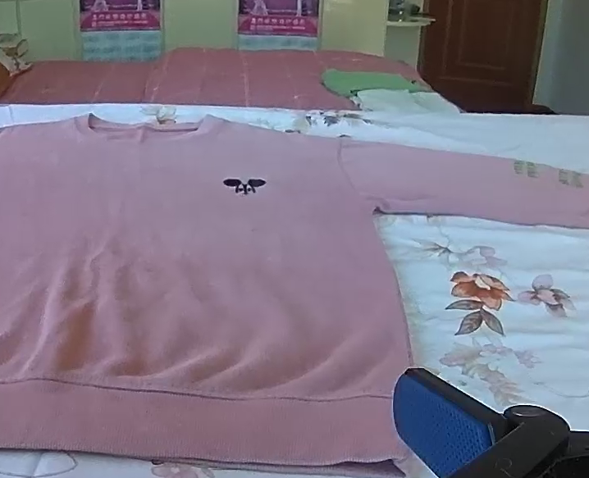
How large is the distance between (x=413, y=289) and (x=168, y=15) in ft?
8.010

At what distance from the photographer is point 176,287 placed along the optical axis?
452 mm

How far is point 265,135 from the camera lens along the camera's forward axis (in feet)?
2.391

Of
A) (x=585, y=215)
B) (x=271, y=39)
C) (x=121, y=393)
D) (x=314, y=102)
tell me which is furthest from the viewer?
(x=271, y=39)

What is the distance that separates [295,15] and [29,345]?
8.424 ft

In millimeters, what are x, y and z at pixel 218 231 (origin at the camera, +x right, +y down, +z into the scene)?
(-66, -6, 533)

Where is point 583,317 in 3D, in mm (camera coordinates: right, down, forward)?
(238, 64, 460)

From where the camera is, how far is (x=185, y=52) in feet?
7.199

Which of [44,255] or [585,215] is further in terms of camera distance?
[585,215]

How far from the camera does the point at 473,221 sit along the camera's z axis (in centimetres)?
59.1

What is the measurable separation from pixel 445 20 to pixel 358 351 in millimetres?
3207

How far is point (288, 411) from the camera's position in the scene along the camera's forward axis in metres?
0.351

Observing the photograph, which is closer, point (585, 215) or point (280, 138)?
point (585, 215)

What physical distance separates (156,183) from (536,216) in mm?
396

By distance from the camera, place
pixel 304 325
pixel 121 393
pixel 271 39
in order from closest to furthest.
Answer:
pixel 121 393 → pixel 304 325 → pixel 271 39

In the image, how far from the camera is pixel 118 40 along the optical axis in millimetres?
2605

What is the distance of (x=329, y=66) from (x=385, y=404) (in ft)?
6.179

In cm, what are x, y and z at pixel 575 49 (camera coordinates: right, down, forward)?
(168.5, -107.8, 322.3)

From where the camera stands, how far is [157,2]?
255.8 cm

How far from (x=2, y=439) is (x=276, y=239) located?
11.50 inches

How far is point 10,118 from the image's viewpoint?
2.449 ft

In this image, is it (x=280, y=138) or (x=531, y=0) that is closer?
(x=280, y=138)

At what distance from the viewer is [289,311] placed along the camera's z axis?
43.9 centimetres
